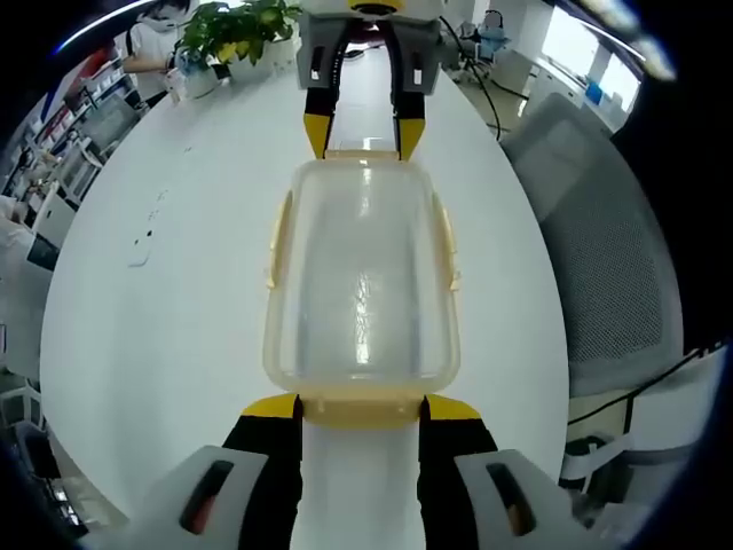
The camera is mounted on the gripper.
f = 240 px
What distance is there between the spot at (165, 232) and the spot at (186, 240), in cm? Answer in a sentence.
The vector from the spot at (165, 232) to the spot at (186, 240) has a length of 5.9 centimeters.
Estimate depth: the spot at (384, 492). Report lengths in cm. Answer in a sentence.
The estimated depth of the spot at (384, 492) from the camera is 16.6 centimeters.
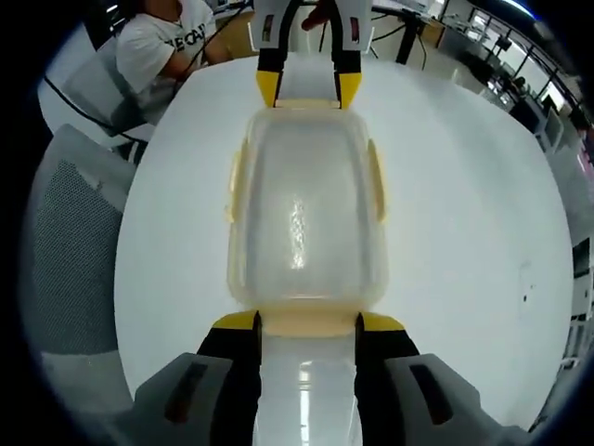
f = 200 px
What distance is there between the spot at (445, 150) and the spot at (155, 232), in cm? Answer in a sentence.
The vector from the spot at (445, 150) to the spot at (155, 232) has a length of 37.8 centimeters.
Estimate depth: the spot at (169, 111). Report lengths in cm. Answer in a sentence.
The estimated depth of the spot at (169, 111) from the camera is 24.3 centimeters.
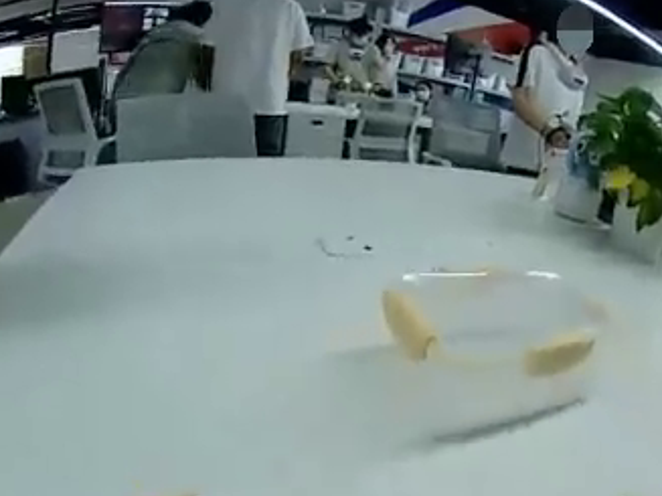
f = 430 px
What distance is there between the white table located at (177, 393) and the spot at (424, 191), in cm? Answer in a sentence.
The vector from the white table located at (177, 393) to the spot at (424, 191) has a length of 71.9 centimeters.
Estimate depth: the spot at (79, 308). Report lengths in cm. Answer in a sentence.
The estimated depth of the spot at (79, 308) from the camera is 36.7 centimeters.
